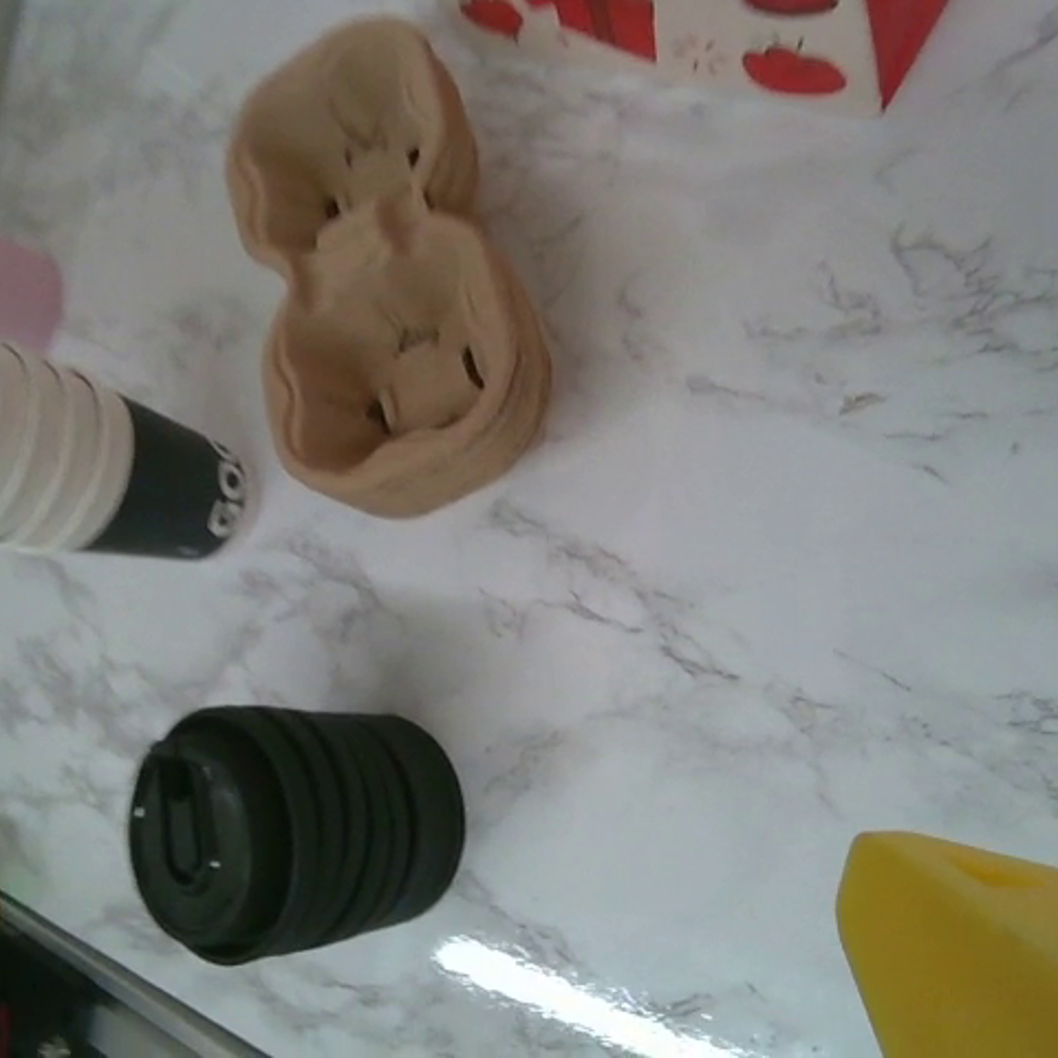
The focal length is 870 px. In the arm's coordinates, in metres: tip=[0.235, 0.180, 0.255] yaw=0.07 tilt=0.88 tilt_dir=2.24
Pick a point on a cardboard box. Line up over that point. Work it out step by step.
Cardboard box: at (838, 56)
Where the gripper would land: (830, 801)
Gap right in the picture ≈ 0.037 m
Gap up in the picture ≈ 0.248 m
Picture right, in the arm's axes = (cos(yaw), sin(yaw)) = (cos(0.07), sin(0.07)) = (0.998, 0.070)
Picture up, in the arm's axes = (-sin(yaw), cos(yaw)) = (-0.070, 0.998)
Move = gap right × picture right + gap up × picture up = 0.037 × (0.998, 0.070) + 0.248 × (-0.070, 0.998) = (0.020, 0.250) m
Goal = tip + move = (0.235, 0.180) + (0.020, 0.250) = (0.255, 0.430) m
Length of the move = √(0.020² + 0.250²) = 0.251 m
Lined up to begin with (within 0.02 m)? 0.251 ≥ 0.02, so no
